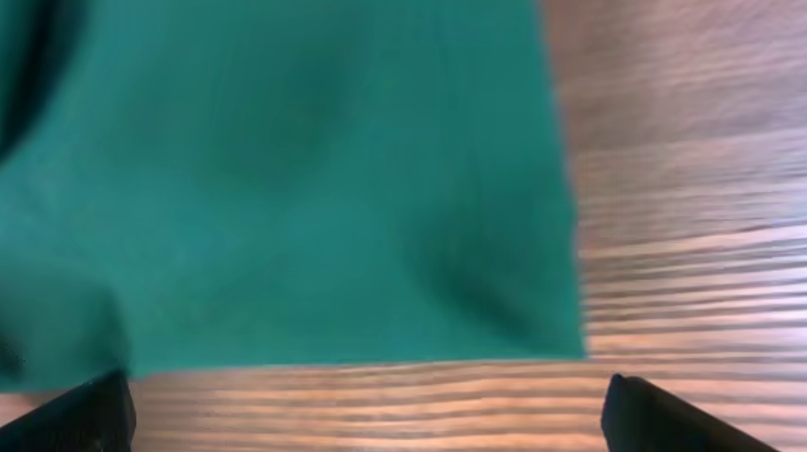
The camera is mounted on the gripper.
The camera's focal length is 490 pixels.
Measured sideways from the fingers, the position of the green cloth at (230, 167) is 5.2cm to the left.
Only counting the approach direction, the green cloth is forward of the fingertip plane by 8.9cm.
